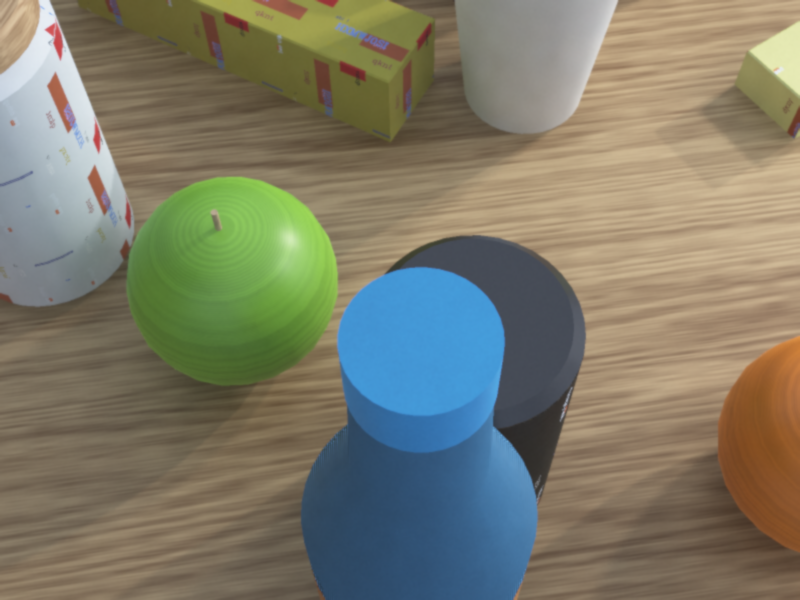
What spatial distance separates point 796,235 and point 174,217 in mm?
269

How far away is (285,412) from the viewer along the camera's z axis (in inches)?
17.32

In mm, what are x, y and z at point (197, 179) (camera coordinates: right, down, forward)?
(-93, -55, 498)

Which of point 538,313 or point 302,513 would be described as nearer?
point 302,513

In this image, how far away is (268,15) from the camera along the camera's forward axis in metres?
0.490

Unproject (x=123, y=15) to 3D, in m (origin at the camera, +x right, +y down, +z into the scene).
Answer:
(-0.136, -0.140, 0.536)

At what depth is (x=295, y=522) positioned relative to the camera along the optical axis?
0.417 m

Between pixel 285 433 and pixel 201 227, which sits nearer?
pixel 201 227

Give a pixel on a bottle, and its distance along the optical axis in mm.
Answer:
[419, 452], 204 mm

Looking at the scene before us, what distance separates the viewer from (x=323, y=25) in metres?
0.487

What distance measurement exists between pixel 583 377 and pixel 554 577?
3.32 inches

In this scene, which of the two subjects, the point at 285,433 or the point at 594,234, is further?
the point at 594,234

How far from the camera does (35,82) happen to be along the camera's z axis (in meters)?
0.365

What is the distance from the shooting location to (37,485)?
42.6cm

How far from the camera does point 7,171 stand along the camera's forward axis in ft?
1.256

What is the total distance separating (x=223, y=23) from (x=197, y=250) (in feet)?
0.502

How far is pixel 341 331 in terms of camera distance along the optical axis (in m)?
0.196

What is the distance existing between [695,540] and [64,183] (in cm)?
27.3
